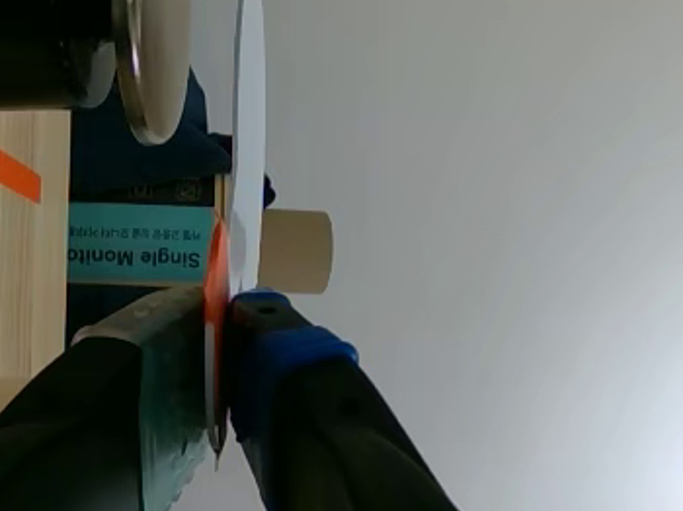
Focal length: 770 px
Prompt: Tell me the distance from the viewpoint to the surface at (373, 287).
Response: 1.31 meters.

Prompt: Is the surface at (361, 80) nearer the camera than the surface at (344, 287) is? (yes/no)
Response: Yes.

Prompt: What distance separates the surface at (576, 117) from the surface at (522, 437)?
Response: 0.73 meters.

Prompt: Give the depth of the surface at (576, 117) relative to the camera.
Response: 1.13 meters.

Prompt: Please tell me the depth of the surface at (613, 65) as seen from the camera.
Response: 1.08 meters.

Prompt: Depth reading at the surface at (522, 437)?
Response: 1.58 meters.

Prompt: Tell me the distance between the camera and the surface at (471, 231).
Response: 1.24 meters.

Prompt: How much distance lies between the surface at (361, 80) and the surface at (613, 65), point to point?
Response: 0.35 meters.

